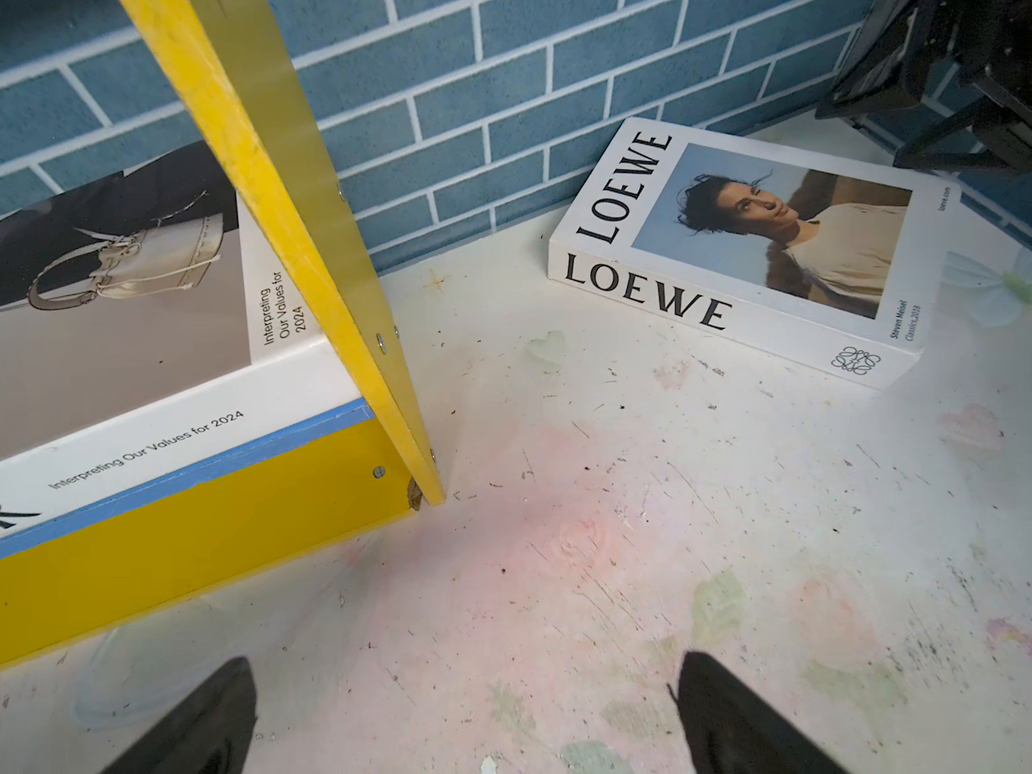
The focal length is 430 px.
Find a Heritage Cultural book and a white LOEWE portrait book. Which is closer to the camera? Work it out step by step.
Heritage Cultural book: pixel (96, 340), depth ≈ 19.2 cm
White LOEWE portrait book: pixel (775, 246), depth ≈ 34.4 cm
Depths: 19.2 < 34.4
Closer to the camera: Heritage Cultural book
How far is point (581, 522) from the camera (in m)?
0.312
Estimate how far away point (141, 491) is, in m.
0.201
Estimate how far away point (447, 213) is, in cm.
45.8
